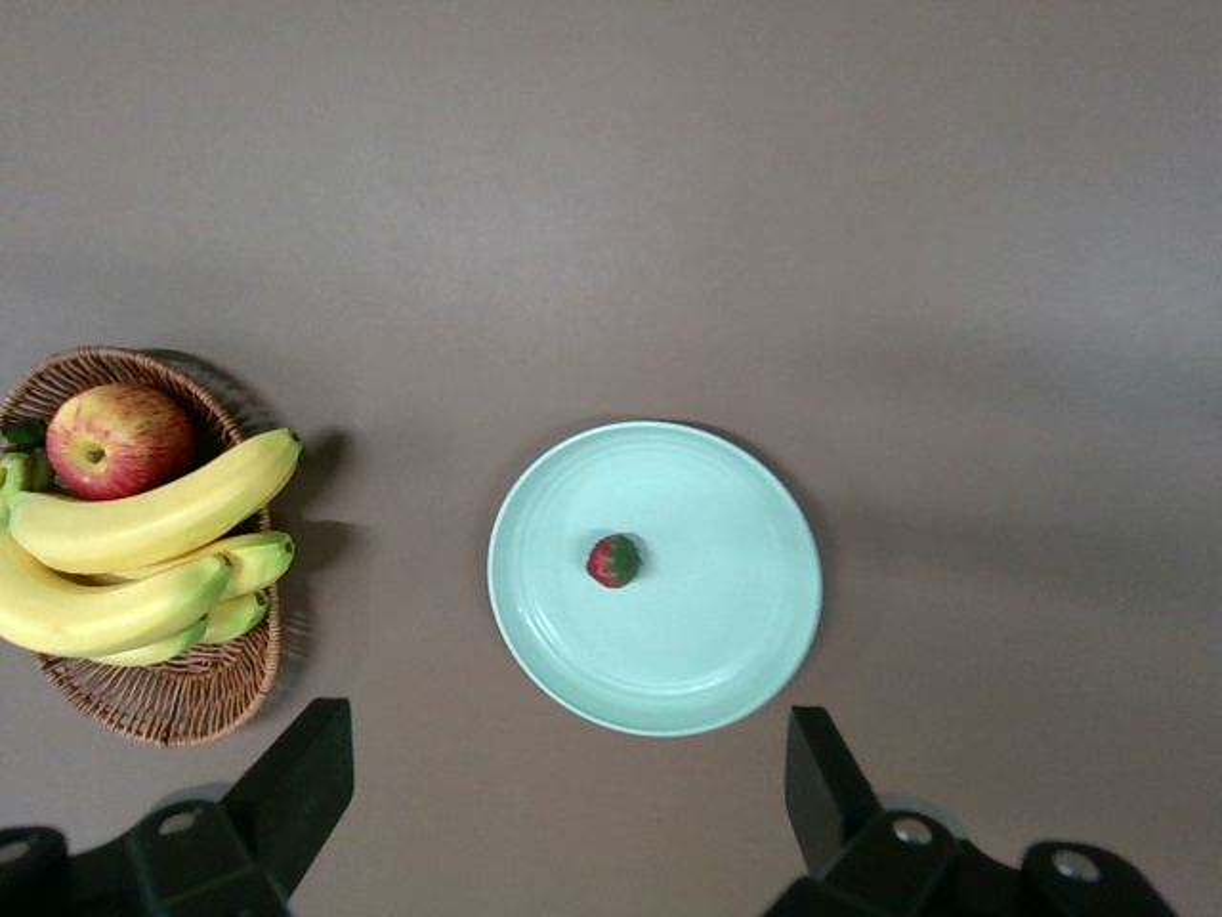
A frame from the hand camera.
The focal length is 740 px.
Q: how wide would u say the pale mint plate is
A: about 198 mm
Q: What gripper opening do I need for the strawberry?
A: about 31 mm
